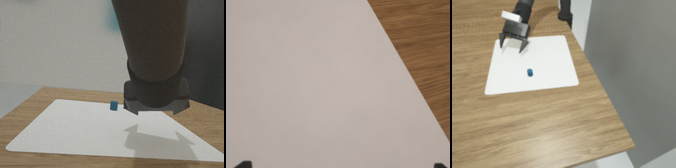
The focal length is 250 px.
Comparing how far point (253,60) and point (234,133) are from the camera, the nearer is point (234,133).
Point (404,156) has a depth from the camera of 15.2 cm.
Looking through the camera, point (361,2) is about 25.2 cm away.
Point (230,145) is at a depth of 14.4 cm.
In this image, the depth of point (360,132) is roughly 15.8 cm.
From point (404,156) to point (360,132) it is 3.0 cm.
